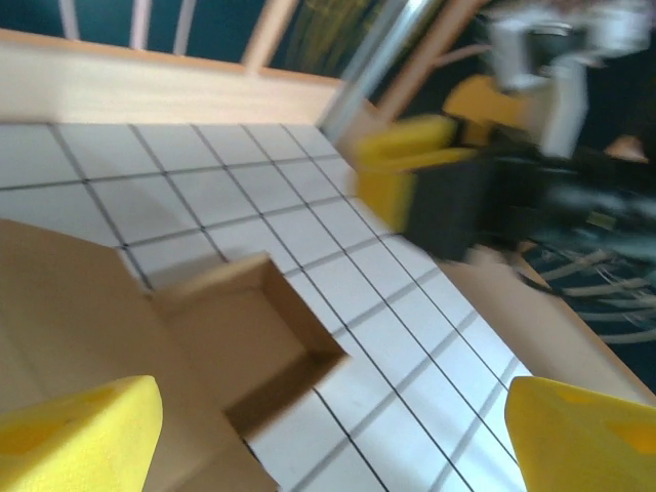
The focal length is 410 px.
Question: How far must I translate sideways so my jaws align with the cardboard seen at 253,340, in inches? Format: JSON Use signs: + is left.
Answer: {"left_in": 3.2}

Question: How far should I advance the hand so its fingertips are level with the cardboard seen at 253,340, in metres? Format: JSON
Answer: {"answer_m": 0.284}

